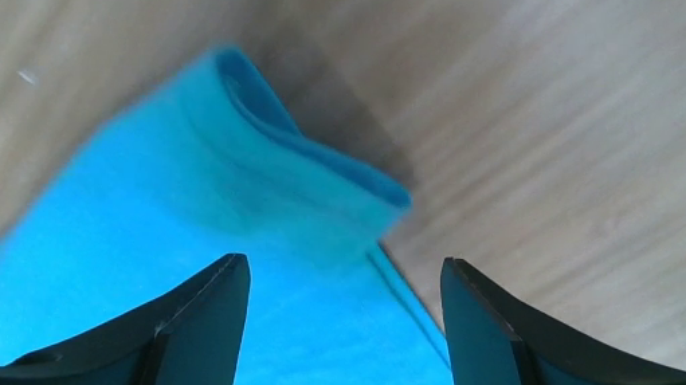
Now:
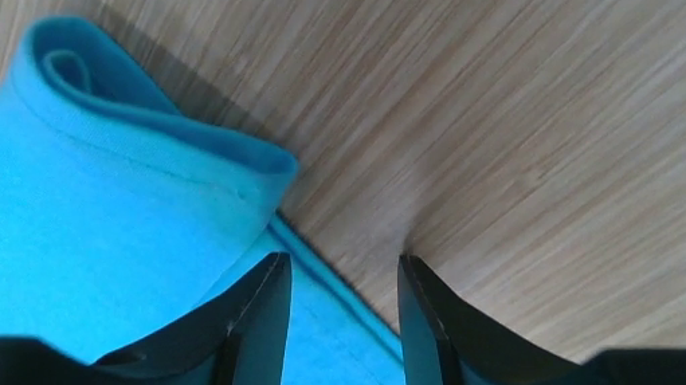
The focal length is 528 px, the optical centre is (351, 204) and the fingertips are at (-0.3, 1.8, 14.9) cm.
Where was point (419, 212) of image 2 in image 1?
[508, 246]
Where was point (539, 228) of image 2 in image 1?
[603, 264]
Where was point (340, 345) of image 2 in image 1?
[403, 362]
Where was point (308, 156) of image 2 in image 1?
[421, 192]
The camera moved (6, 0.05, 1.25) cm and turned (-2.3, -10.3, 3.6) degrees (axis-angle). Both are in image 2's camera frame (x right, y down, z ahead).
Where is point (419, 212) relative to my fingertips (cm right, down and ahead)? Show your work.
In image 1: (508, 246)
Lens distortion: small
With the camera's turn undone = (508, 246) rotated by (2.3, 10.3, -3.6) degrees = (620, 213)
Parallax in x = 620 - 419 = 201 px
Pixels from centre = 620 - 351 = 269 px
Depth = (focal length × move right - pixels from centre × move ahead) / parallax = (528 × 6 - 269 × 1.25) / 201 = (3168 - 336.25) / 201 = 2831.75 / 201 = 14.1 cm
Right of the camera = (x - centre x) × depth / focal length = (419 - 351) × 14.1 / 528 = 1.8 cm
Down from the camera = (y - centre y) × depth / focal length = (212 - 204) × 14.1 / 528 = 0.2 cm
From the fingertips = (right, down, depth) - fingertips = (1.8, 0.2, 14.1) - (-0.3, 1.8, 14.9) = (2.1, -1.6, -0.8) cm
If I closed now, would that point be between the fingertips? maybe
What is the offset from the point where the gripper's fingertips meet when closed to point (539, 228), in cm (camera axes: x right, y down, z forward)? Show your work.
In image 1: (603, 264)
Lens distortion: small
With the camera's turn undone = (603, 264) rotated by (2.3, 10.3, -3.6) degrees = (734, 227)
Parallax in x = 734 - 539 = 195 px
Pixels from centre = 734 - 351 = 383 px
Depth = (focal length × move right - pixels from centre × move ahead) / parallax = (528 × 6 - 383 × 1.25) / 195 = (3168 - 478.75) / 195 = 2689.25 / 195 = 13.8 cm
Right of the camera = (x - centre x) × depth / focal length = (539 - 351) × 13.8 / 528 = 4.9 cm
Down from the camera = (y - centre y) × depth / focal length = (228 - 204) × 13.8 / 528 = 0.6 cm
From the fingertips = (right, down, depth) - fingertips = (4.9, 0.6, 13.8) - (-0.3, 1.8, 14.9) = (5.2, -1.2, -1.1) cm
If I closed now, would that point be between the fingertips? no
